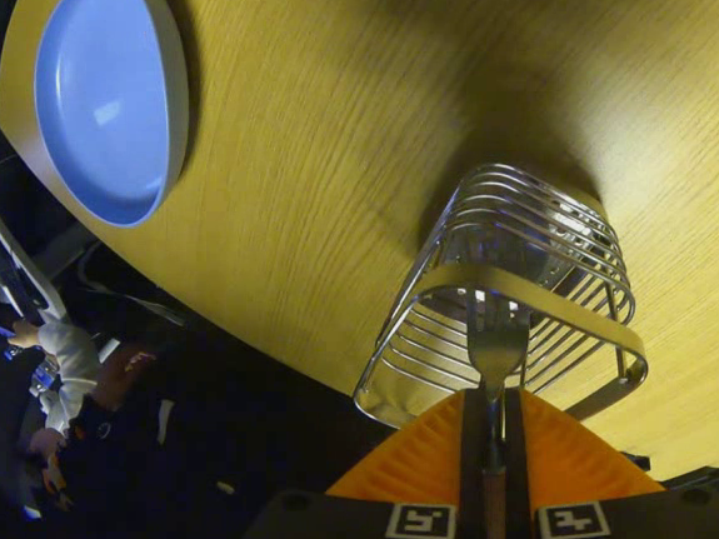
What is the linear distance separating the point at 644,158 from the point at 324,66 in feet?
0.51

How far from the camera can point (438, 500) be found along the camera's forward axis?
79 millimetres

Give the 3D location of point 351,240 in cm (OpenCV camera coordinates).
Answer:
(-0.5, -1.9, 23.7)

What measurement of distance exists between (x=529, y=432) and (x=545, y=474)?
0.02m

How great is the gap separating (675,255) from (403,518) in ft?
0.60

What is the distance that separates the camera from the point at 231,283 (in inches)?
12.49

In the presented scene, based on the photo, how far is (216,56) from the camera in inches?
7.63

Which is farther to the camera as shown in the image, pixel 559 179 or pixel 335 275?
pixel 335 275

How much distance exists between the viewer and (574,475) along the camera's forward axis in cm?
7.8

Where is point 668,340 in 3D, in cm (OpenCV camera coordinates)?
(18.0, 5.5, 19.2)

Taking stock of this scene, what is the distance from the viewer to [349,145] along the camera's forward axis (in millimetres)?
197

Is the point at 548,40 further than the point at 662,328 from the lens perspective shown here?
No

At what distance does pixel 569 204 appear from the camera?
0.14 m

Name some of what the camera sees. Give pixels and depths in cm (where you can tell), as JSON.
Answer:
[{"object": "blue plate", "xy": [105, 96]}, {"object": "fork", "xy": [497, 349]}, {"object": "wire cutlery holder", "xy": [505, 284]}, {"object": "yellow wooden table", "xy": [662, 121], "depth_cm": 12.2}]

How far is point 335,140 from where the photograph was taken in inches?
7.81

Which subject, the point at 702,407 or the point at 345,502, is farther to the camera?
the point at 702,407

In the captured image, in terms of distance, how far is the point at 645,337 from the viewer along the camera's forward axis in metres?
0.20

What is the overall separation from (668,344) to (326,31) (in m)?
0.28
